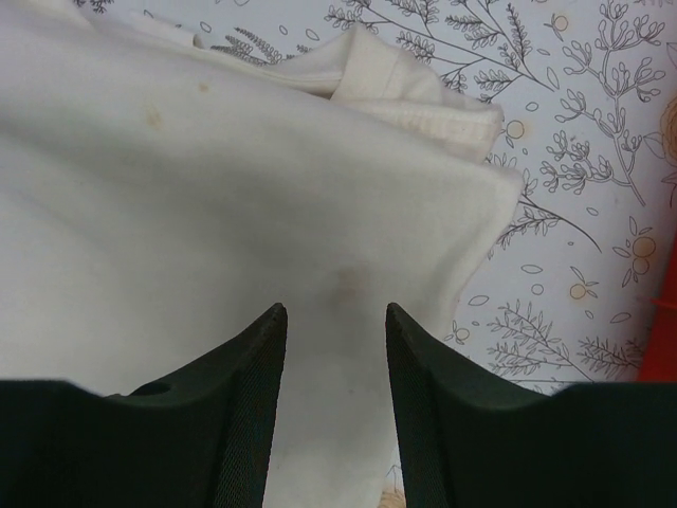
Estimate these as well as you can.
(1) Tell me the distance between pixel (x=50, y=333) and pixel (x=260, y=275).
[a] 18.5 centimeters
[b] 74.2 centimeters
[c] 9.2 centimeters
[d] 37.1 centimeters
Solution: c
(2) Camera-wise, pixel (x=493, y=381) or pixel (x=227, y=209), which is closer?
[a] pixel (x=227, y=209)
[b] pixel (x=493, y=381)
Solution: b
(3) Tell me how far into the scene pixel (x=336, y=459) sits, measured from the camera.
[a] 7.3 centimeters
[b] 11.8 centimeters
[c] 30.7 centimeters
[d] 19.1 centimeters
Solution: d
(4) Pixel (x=227, y=209) from pixel (x=270, y=269), distance?
[a] 10.5 centimeters
[b] 3.1 centimeters
[c] 5.7 centimeters
Solution: b
